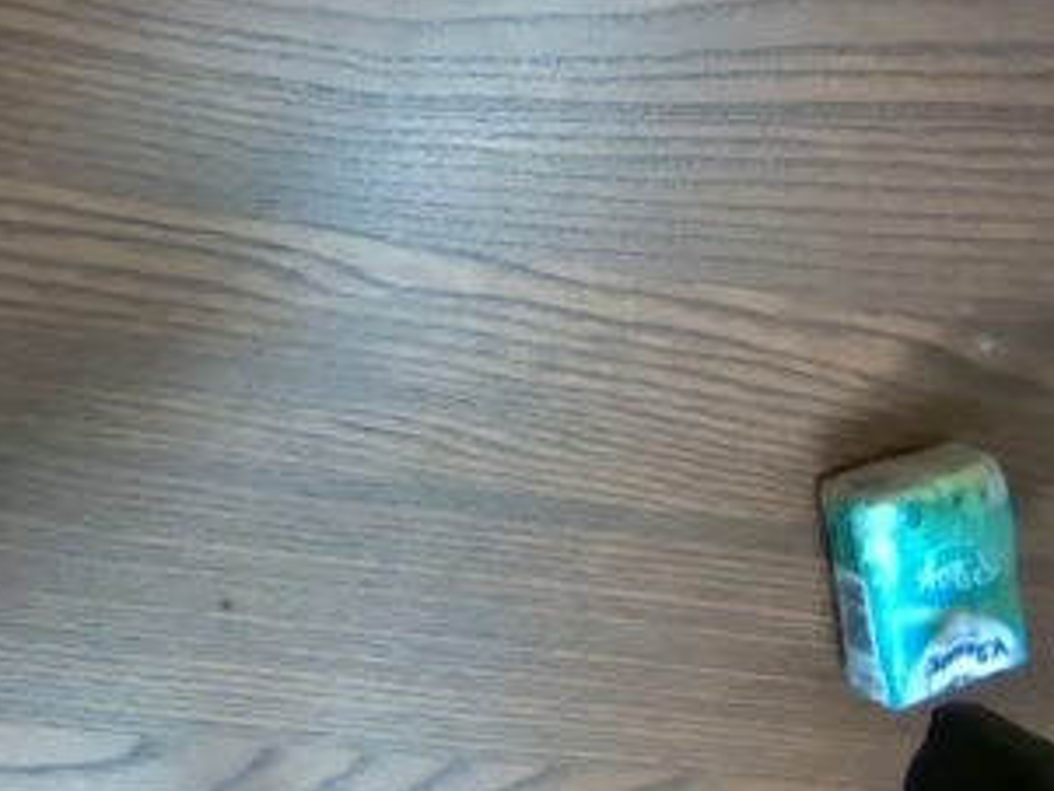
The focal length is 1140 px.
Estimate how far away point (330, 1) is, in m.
0.318
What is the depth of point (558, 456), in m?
0.354
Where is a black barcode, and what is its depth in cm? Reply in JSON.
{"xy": [849, 582], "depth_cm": 36.3}
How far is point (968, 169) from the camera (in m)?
0.358
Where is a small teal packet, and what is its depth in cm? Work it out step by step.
Location: (919, 516)
Edges: (834, 590), (1014, 563)
Apparent size = sqrt((1014 - 834)^2 + (590 - 563)^2) = 182 px
Physical size ≈ 5.5 cm
Distance from the camera = focal length * physical size / apparent size = 1140 * 5.5 / 182 = 34.5 cm
